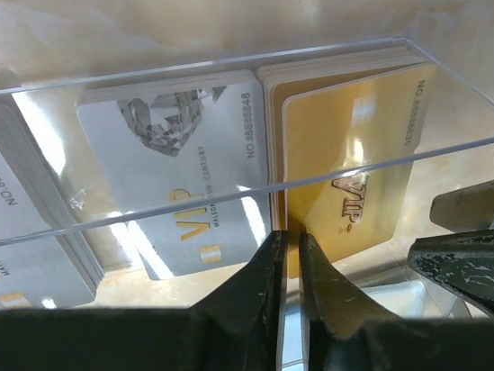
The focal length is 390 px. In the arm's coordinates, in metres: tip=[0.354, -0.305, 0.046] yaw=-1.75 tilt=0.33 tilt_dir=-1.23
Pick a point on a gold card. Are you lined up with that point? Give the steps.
Gold card: pixel (352, 122)
Where the gripper would land: (283, 223)
Offset right in the image ≈ 0.021 m
Offset up in the image ≈ 0.046 m
Image right, in the arm's axes = (cos(yaw), sin(yaw)) = (cos(-1.75), sin(-1.75)) = (-0.178, -0.984)
Image up, in the arm's axes = (-sin(yaw), cos(yaw)) = (0.984, -0.178)
Move = offset right × image right + offset up × image up = 0.021 × (-0.178, -0.984) + 0.046 × (0.984, -0.178) = (0.042, -0.029) m
Target = tip + move = (0.354, -0.305) + (0.042, -0.029) = (0.396, -0.334) m
Length of the move = √(0.042² + (-0.029)²) = 0.051 m
Lined up (within 0.02 m)? 0.051 ≥ 0.02, so no
